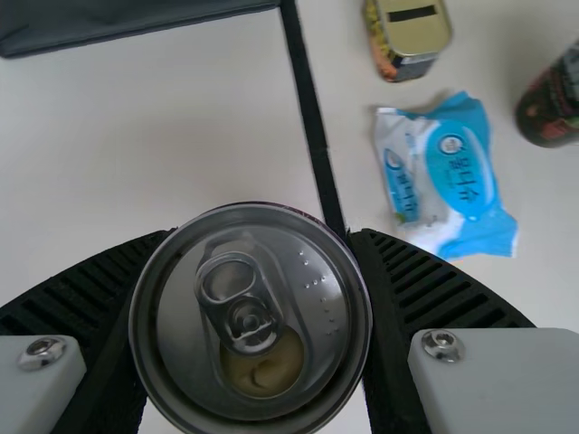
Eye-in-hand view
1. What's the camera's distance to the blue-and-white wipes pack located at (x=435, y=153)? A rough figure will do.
Estimated at 28cm.
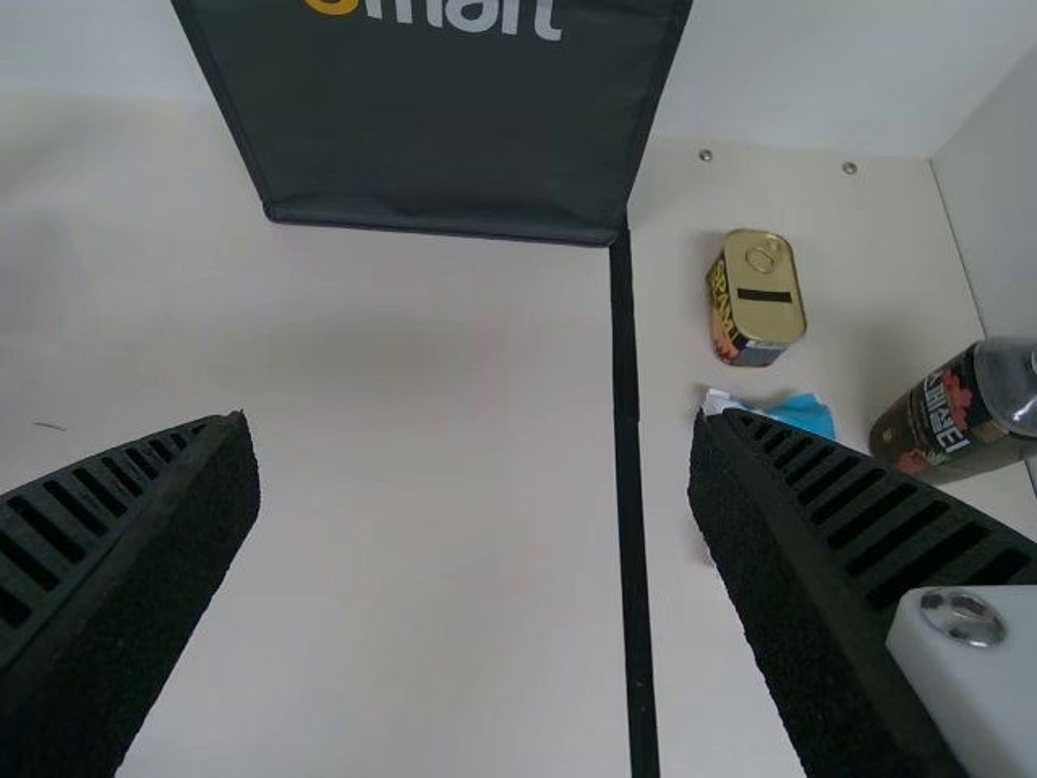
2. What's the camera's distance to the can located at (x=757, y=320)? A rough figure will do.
Estimated at 46cm.
